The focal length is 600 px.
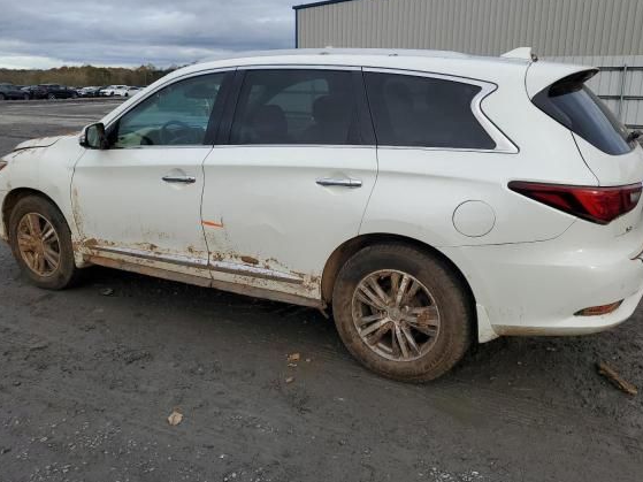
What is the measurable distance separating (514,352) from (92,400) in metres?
2.58

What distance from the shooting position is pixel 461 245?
3075 mm

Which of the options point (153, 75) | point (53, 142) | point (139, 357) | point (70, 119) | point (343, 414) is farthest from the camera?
point (153, 75)

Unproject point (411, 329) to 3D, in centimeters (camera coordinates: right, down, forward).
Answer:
(51, 51, 343)

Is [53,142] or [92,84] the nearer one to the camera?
[53,142]

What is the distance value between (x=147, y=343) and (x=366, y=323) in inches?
59.8

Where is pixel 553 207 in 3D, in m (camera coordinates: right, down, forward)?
(1.13, -0.16, 2.90)

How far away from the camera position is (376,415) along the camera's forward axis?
126 inches

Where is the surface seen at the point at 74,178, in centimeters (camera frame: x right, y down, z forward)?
(-184, -46, 447)

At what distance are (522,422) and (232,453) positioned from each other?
1.50 meters

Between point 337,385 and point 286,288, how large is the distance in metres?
0.68

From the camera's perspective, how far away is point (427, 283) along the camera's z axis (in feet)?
10.6

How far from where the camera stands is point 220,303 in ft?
15.4

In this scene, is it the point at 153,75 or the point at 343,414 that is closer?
the point at 343,414

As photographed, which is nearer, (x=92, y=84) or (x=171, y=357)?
(x=171, y=357)

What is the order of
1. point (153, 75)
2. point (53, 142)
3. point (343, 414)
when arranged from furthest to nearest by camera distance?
point (153, 75)
point (53, 142)
point (343, 414)

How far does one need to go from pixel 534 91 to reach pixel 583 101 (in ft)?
1.47

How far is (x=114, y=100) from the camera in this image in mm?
50669

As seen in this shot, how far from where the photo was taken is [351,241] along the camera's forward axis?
3425 mm

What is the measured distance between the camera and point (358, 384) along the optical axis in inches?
138

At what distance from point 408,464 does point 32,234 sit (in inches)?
143

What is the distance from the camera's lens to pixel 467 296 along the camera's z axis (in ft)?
10.6

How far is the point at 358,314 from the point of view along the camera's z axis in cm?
355
